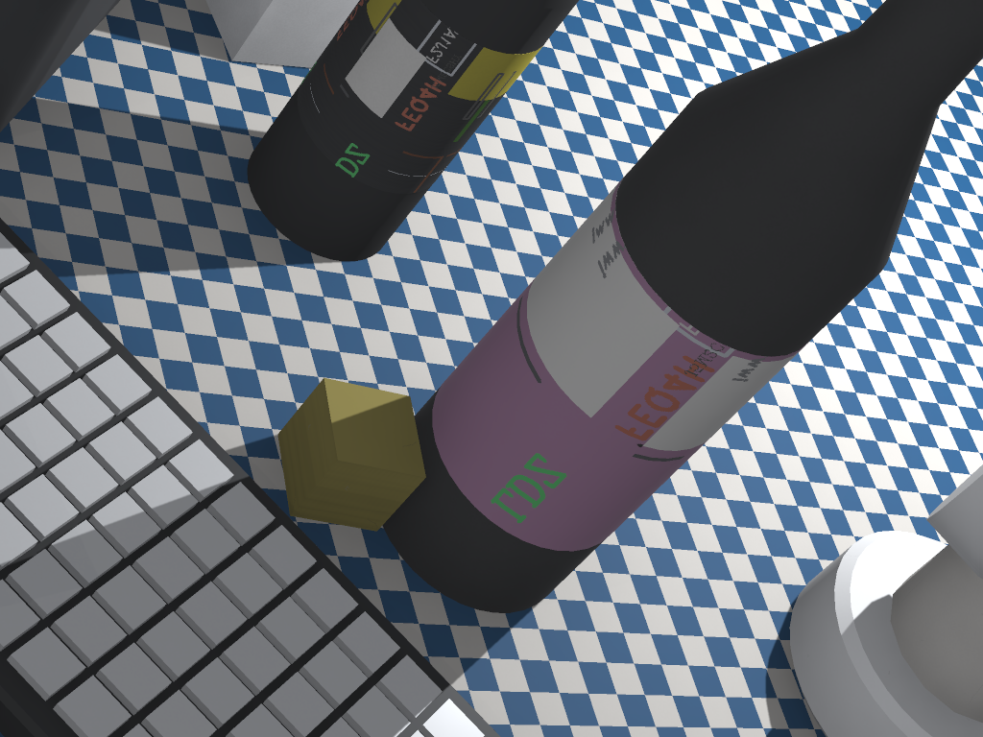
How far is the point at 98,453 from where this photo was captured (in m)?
0.708

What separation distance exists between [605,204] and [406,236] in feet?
0.608

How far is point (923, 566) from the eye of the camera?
2.777ft

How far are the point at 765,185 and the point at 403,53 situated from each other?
175mm

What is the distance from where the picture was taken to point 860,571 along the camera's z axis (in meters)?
0.844

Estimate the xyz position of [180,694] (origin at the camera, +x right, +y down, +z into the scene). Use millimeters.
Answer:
(-90, 95, 670)

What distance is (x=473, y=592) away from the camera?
0.771m

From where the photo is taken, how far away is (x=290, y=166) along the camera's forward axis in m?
0.826

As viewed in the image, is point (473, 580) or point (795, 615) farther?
point (795, 615)

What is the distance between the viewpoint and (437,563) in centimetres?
76.7

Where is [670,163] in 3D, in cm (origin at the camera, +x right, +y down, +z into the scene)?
(5.2, -6.0, 67.2)

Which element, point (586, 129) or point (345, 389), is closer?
point (345, 389)

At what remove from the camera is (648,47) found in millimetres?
1049

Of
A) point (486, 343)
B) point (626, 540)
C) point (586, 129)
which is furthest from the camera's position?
point (586, 129)

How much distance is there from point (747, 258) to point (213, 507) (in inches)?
7.33

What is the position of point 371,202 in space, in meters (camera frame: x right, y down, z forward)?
(-0.043, -0.059, 0.824)

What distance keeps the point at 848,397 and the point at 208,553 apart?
1.165ft

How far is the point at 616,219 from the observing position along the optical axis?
2.267 feet

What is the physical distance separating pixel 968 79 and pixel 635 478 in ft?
1.777

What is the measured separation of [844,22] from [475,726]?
1.823ft

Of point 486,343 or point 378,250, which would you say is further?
point 378,250

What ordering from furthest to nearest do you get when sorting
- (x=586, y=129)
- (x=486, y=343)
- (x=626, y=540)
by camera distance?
(x=586, y=129)
(x=626, y=540)
(x=486, y=343)

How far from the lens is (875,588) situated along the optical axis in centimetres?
84.3
